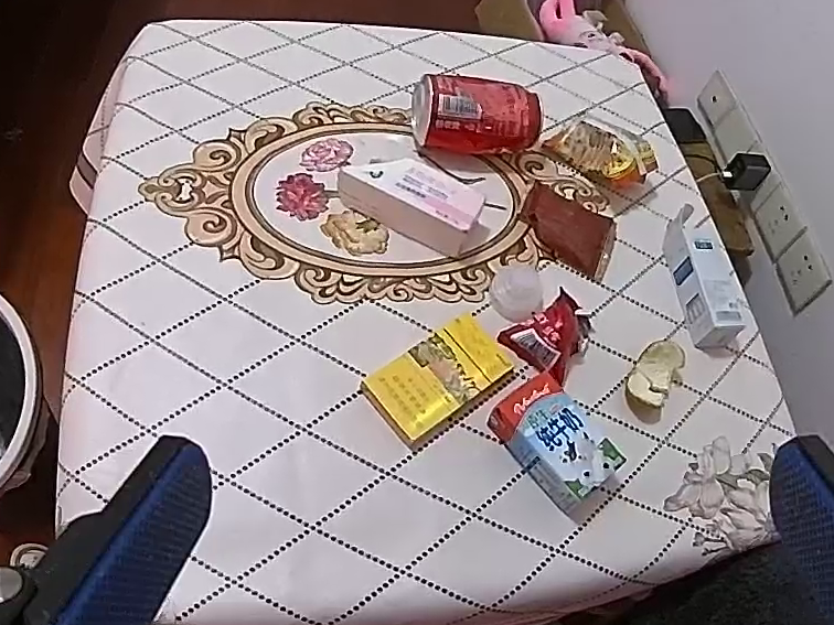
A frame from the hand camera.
true width of the pink-white box: 59 mm
farther object (the diamond-patterned cloth | the red can): The red can
the pink-white box overall length: 109 mm
the red wrapper compared to the pink toy, nearer: The red wrapper
depth reading for the brown packet: 573 mm
true distance the white-blue carton near column 704, row 279 to the milk carton near column 557, row 450: 216 mm
